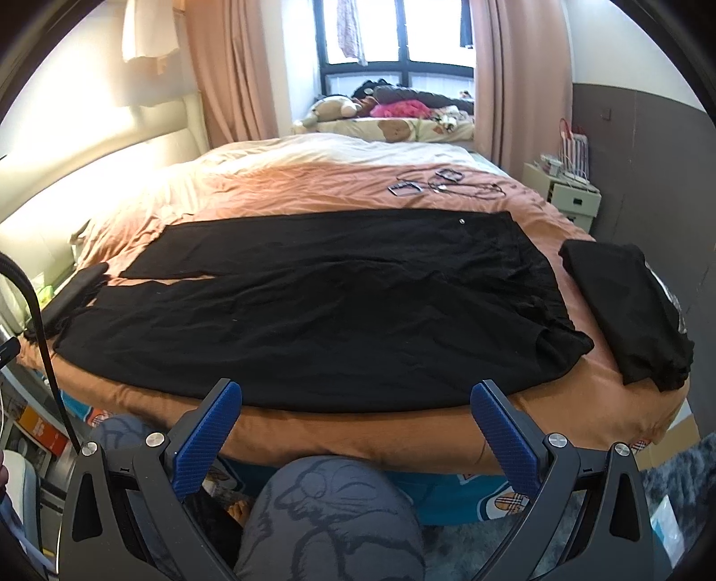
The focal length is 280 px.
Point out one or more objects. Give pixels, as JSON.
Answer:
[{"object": "nightstand", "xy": [568, 196]}]

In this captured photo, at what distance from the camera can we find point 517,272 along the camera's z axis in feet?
1.063

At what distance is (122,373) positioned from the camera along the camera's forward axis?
239 mm

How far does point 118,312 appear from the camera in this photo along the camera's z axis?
31.1 centimetres
